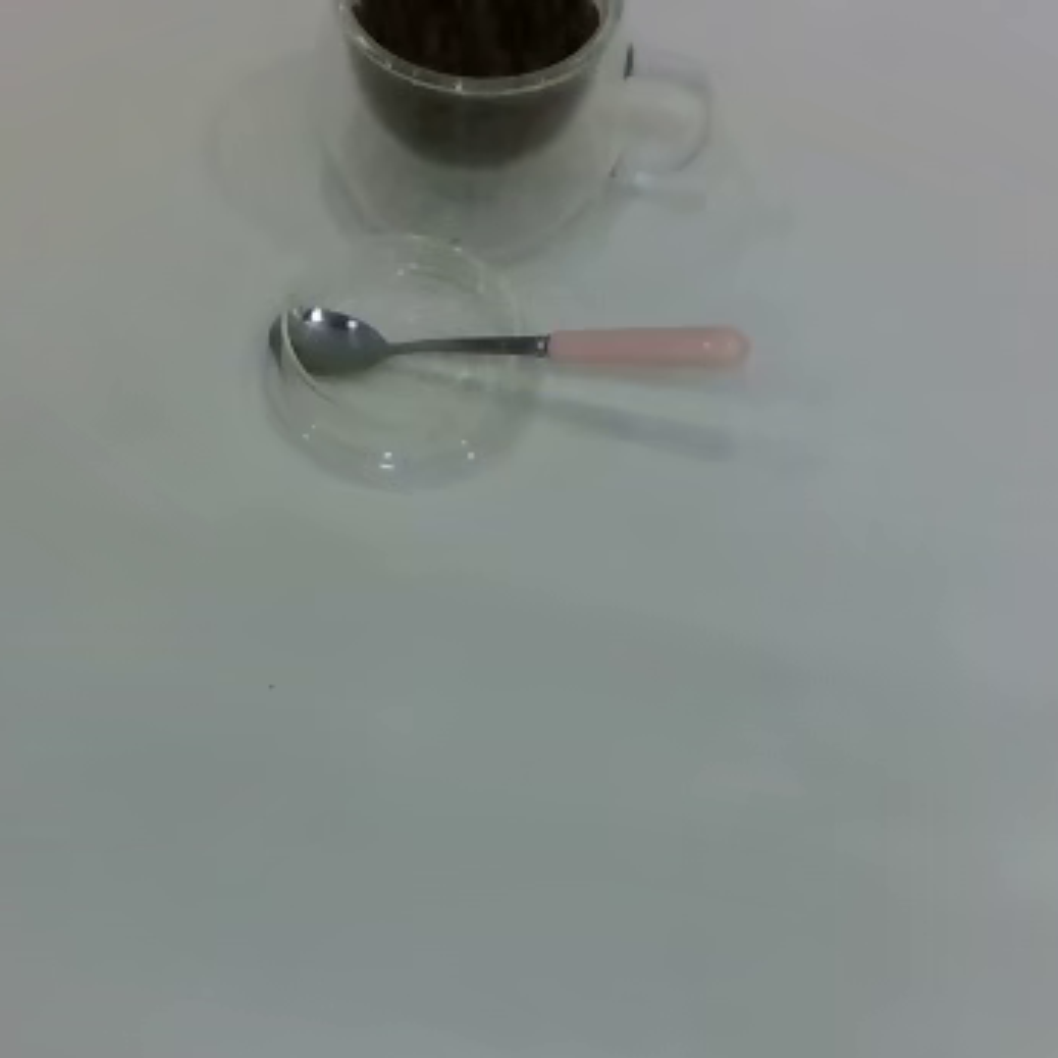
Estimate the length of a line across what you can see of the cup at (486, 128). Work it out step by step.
Actual size ~ 13.2 cm
Edge pixels: (322, 128), (707, 128)
Size in the image = 707 - 322 = 385 px
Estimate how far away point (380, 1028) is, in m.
0.486
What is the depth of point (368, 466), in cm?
57.2
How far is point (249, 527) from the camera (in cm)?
56.0
